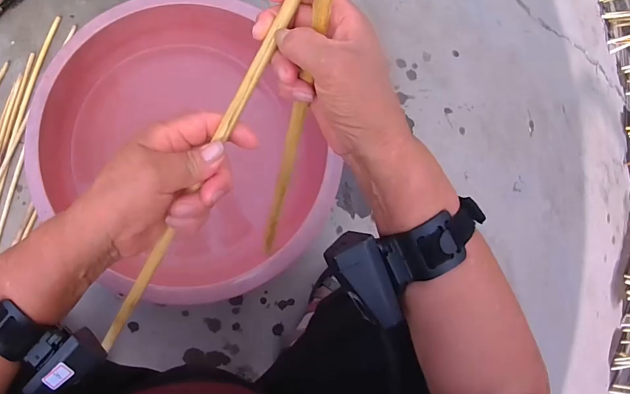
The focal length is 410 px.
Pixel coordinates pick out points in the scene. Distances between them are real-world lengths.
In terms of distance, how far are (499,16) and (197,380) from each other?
3.692 ft

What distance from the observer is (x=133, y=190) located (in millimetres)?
228

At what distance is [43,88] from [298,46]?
0.489m

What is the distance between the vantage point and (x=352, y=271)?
0.259 meters

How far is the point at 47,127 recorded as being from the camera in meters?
0.515

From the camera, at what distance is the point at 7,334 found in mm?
192

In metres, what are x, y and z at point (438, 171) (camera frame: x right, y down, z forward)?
(0.081, -0.016, 0.254)

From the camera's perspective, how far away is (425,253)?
9.91 inches

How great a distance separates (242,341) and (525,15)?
116.2 cm

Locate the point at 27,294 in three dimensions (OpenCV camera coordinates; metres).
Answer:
(-0.176, 0.064, 0.202)

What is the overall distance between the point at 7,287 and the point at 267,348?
56.9 cm

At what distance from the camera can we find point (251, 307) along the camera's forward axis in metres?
0.707

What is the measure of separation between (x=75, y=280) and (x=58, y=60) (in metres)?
0.457

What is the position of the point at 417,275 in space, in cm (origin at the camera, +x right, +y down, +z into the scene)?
(7.0, 5.1, 26.3)

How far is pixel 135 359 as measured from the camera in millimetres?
641

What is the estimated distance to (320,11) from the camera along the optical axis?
0.747 feet

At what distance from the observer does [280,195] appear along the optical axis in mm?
377
